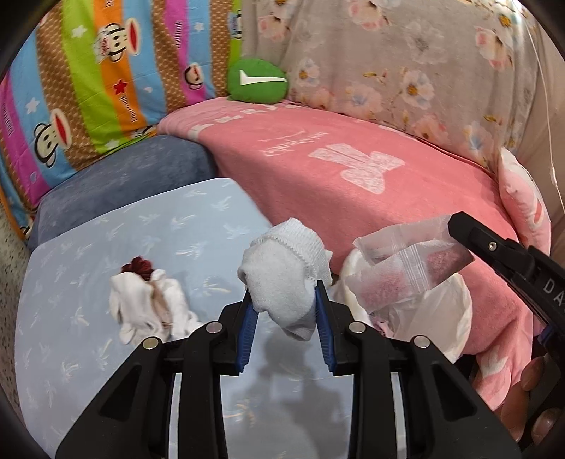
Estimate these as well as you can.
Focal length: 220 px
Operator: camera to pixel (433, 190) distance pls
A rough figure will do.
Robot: 48 cm
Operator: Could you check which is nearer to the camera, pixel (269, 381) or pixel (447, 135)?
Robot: Pixel (269, 381)
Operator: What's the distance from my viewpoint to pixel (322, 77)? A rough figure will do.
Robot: 90 cm
